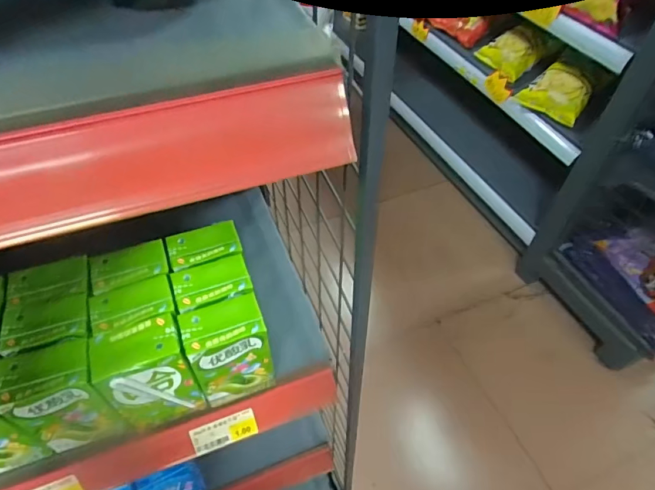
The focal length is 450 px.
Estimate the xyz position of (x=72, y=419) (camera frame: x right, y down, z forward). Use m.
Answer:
(-0.206, 0.141, 0.367)

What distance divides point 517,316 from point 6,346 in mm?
1308

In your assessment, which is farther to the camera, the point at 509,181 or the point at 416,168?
the point at 416,168

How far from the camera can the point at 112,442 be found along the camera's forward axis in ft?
1.32

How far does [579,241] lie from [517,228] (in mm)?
225

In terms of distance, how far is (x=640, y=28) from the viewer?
941 mm

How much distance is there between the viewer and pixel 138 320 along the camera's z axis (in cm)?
36.6

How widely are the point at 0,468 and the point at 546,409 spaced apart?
1.24 m

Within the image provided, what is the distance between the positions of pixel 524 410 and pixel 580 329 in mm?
278

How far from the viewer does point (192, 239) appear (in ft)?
1.38

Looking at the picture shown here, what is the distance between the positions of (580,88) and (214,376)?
123.1 centimetres

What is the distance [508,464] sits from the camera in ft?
3.85

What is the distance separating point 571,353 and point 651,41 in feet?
2.57

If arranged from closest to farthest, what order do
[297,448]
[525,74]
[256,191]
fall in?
[256,191], [297,448], [525,74]

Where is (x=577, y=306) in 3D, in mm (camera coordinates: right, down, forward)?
(711, 175, 1294)

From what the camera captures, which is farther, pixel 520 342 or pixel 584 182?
pixel 520 342

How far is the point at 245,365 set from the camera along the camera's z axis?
0.39 meters

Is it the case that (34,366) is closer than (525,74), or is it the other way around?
(34,366)

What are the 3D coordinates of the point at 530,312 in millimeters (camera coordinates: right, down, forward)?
(601, 200, 1344)

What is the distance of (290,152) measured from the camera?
0.20m

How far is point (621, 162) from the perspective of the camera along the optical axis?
3.363 feet

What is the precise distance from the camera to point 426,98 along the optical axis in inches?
68.95

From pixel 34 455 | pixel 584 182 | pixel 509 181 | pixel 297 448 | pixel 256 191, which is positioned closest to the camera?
pixel 34 455
